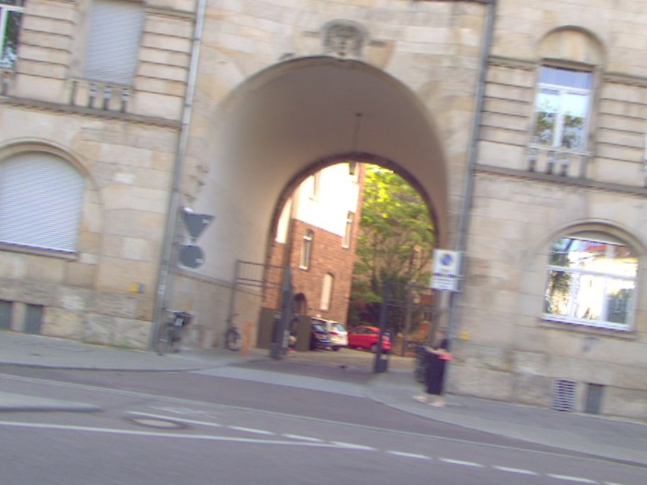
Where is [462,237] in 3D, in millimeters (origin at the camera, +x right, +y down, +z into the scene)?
(3473, -138, 18568)

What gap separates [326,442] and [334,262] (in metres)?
38.7

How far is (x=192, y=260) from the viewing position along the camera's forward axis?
19348 mm

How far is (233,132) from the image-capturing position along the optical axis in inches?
888

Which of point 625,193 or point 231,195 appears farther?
point 231,195

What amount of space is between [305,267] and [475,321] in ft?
89.8

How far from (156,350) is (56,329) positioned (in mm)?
2507

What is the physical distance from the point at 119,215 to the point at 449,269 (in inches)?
324

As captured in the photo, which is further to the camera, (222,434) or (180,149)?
(180,149)

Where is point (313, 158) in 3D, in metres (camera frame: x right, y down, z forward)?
(-0.30, -3.15, 30.64)

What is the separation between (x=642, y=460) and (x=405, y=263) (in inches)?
1811

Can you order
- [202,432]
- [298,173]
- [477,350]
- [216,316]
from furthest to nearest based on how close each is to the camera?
[298,173] → [216,316] → [477,350] → [202,432]

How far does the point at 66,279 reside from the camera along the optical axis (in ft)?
64.2

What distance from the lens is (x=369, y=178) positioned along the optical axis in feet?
184

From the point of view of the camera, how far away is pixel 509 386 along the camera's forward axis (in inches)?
706

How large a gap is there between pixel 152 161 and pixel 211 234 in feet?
12.1

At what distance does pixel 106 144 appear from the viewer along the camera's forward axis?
1962 cm

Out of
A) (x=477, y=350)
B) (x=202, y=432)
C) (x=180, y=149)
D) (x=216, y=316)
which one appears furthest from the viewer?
(x=216, y=316)

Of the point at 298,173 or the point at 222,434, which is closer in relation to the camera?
the point at 222,434

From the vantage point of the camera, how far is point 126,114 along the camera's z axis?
19.6m

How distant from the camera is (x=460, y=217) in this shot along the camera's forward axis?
1874 centimetres

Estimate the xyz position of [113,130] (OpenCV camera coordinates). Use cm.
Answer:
(-509, -260, 1967)

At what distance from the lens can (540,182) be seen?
60.3 ft
